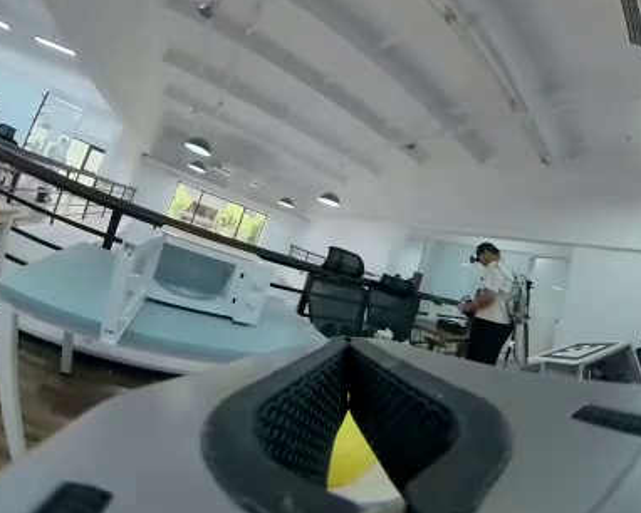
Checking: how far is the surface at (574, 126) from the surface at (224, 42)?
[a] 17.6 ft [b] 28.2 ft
a
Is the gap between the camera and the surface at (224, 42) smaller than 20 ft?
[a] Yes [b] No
a
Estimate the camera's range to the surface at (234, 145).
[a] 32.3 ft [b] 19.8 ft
b
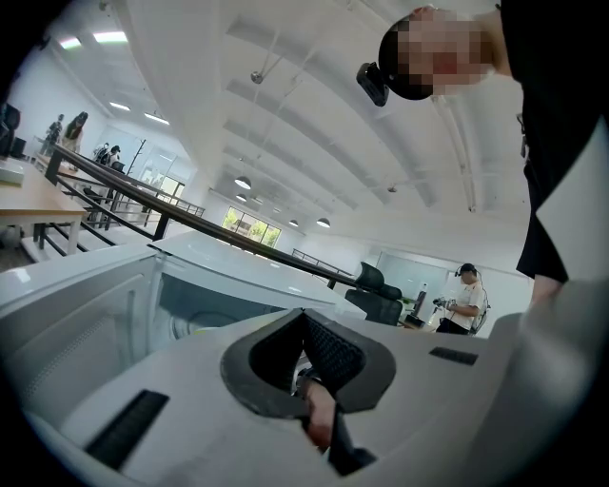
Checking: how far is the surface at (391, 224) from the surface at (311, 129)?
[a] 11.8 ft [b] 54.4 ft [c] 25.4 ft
a
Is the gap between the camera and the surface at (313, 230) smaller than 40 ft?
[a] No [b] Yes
b
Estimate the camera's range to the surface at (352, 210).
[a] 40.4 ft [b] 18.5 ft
b
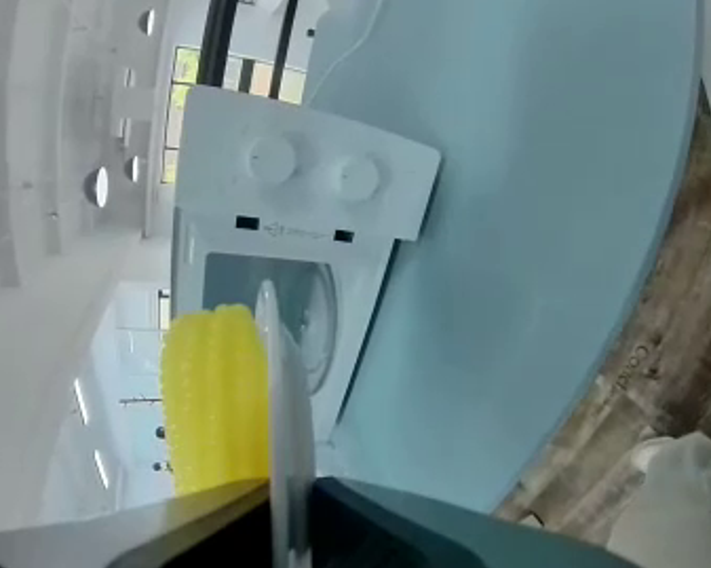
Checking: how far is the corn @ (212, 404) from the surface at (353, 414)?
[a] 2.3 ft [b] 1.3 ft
b
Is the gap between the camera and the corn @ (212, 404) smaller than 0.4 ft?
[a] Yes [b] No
a
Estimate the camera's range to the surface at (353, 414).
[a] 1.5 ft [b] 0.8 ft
a
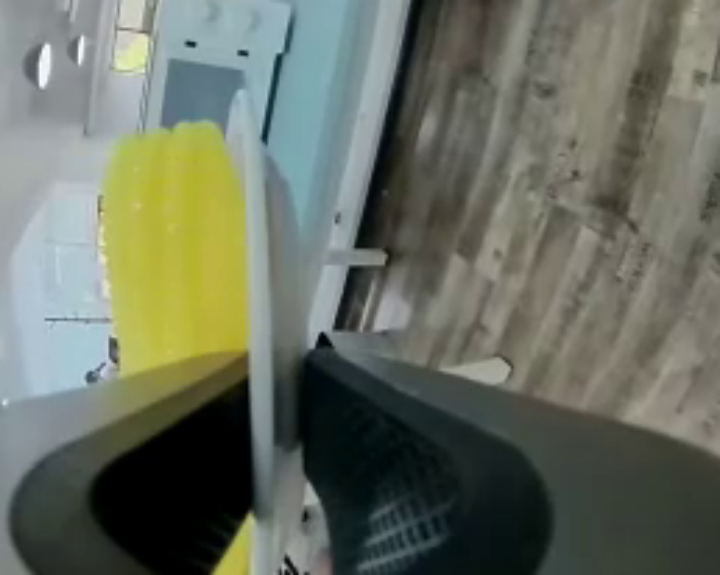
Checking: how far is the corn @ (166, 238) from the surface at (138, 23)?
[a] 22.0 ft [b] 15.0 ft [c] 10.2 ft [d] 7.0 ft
a
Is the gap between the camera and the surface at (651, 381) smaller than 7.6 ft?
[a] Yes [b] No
a
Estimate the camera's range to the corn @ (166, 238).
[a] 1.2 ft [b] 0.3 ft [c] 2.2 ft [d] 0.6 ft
b
